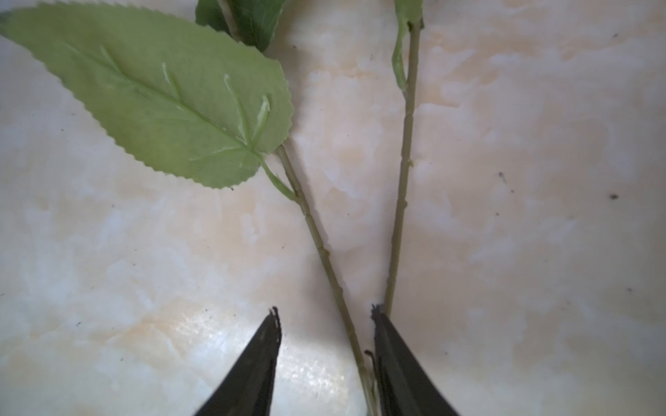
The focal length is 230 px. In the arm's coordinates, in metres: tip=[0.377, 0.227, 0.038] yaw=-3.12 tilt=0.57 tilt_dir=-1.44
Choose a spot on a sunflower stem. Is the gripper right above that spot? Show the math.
Sunflower stem: pixel (321, 251)
Where the gripper would land: (329, 314)
Error right in the image ≈ -0.003 m
Error up in the image ≈ 0.029 m
Image right, in the arm's axes = (cos(yaw), sin(yaw)) = (cos(-3.12), sin(-3.12)) = (-1.000, -0.022)
Image up, in the arm's axes = (-sin(yaw), cos(yaw)) = (0.022, -1.000)
Move = error right × image right + error up × image up = -0.003 × (-1.000, -0.022) + 0.029 × (0.022, -1.000) = (0.004, -0.029) m
Target = tip + move = (0.377, 0.227) + (0.004, -0.029) = (0.381, 0.198) m
Distance to move = √(0.004² + (-0.029)²) = 0.029 m
Lined up (within 0.02 m)? 0.029 ≥ 0.02, so no
